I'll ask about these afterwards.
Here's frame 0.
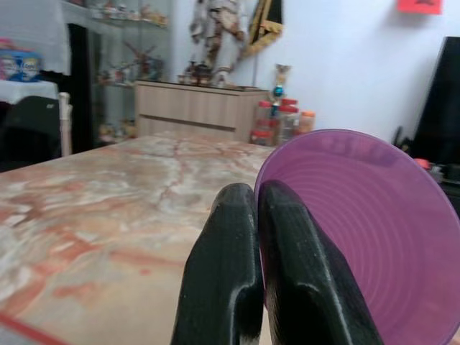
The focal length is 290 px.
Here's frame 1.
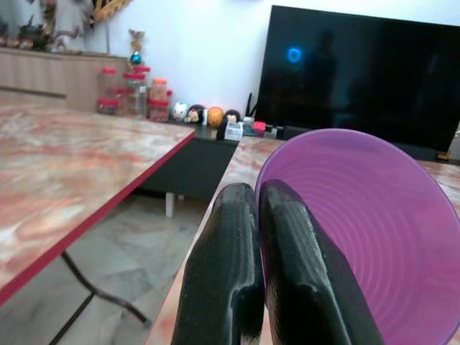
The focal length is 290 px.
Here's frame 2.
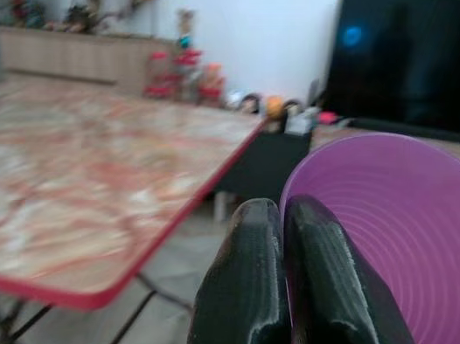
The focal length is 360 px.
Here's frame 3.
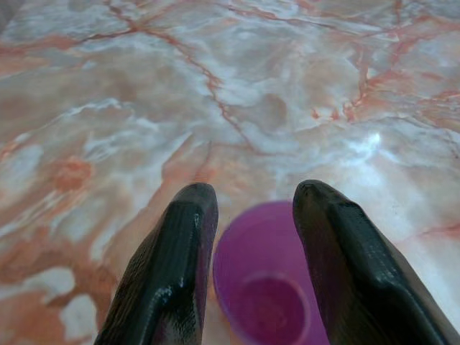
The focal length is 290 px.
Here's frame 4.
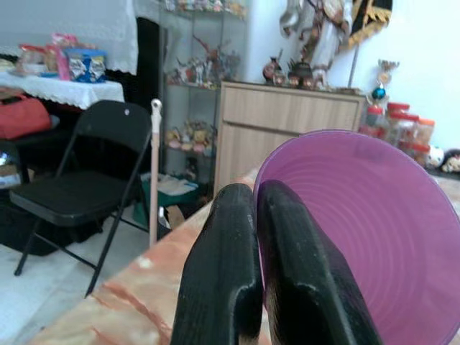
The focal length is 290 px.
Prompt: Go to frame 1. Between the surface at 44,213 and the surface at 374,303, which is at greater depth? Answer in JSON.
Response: {"value": "surface at 44,213"}

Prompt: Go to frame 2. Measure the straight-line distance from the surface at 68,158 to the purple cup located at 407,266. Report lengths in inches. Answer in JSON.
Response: {"value_in": 24.1}

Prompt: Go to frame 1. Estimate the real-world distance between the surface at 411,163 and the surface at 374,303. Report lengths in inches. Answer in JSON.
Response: {"value_in": 2.3}

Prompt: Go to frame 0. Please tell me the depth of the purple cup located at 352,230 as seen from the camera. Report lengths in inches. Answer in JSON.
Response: {"value_in": 5.3}

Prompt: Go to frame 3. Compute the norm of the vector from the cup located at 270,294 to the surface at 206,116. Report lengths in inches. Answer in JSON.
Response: {"value_in": 7.9}

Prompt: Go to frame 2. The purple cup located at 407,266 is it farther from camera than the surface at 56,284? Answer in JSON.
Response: {"value": false}

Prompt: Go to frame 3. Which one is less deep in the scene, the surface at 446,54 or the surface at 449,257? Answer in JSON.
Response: {"value": "surface at 449,257"}

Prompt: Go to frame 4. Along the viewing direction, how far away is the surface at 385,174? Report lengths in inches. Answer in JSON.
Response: {"value_in": 4.8}

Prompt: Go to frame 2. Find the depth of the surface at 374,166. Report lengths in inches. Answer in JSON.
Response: {"value_in": 4.8}

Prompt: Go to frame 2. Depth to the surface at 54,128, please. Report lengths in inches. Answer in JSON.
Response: {"value_in": 32.5}

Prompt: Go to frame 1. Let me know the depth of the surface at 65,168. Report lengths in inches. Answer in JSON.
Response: {"value_in": 21.8}

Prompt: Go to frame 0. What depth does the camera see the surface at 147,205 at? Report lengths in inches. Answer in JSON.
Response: {"value_in": 19.7}

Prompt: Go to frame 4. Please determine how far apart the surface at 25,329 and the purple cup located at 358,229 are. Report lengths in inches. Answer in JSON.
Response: {"value_in": 50.9}

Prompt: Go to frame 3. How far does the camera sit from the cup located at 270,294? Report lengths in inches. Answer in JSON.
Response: {"value_in": 7.9}

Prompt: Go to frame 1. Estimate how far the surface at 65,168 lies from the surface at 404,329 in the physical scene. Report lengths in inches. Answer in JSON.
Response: {"value_in": 23.3}

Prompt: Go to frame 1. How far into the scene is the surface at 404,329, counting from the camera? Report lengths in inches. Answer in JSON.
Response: {"value_in": 4.0}

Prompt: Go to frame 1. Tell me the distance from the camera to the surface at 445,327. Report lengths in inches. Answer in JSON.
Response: {"value_in": 3.5}

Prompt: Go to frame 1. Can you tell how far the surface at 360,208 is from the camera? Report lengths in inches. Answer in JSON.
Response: {"value_in": 5.2}

